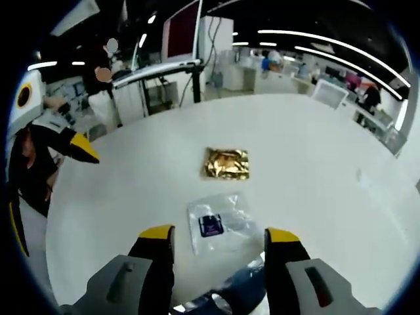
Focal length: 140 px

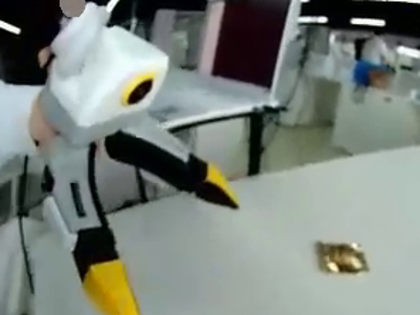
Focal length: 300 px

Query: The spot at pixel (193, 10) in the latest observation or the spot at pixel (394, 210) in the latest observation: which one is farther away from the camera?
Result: the spot at pixel (193, 10) in the latest observation
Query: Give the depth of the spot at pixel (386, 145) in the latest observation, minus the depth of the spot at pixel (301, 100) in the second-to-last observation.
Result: 70.3 inches
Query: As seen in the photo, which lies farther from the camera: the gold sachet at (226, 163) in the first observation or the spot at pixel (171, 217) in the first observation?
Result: the gold sachet at (226, 163) in the first observation
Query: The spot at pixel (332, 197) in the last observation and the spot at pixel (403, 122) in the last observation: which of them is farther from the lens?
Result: the spot at pixel (403, 122) in the last observation
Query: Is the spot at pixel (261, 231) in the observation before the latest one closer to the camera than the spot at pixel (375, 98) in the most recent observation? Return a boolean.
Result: true
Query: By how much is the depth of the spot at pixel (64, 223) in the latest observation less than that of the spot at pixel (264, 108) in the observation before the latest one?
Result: 8.5 inches
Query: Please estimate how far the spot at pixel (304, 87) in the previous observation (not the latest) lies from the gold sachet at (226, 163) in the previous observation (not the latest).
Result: 97.0 inches
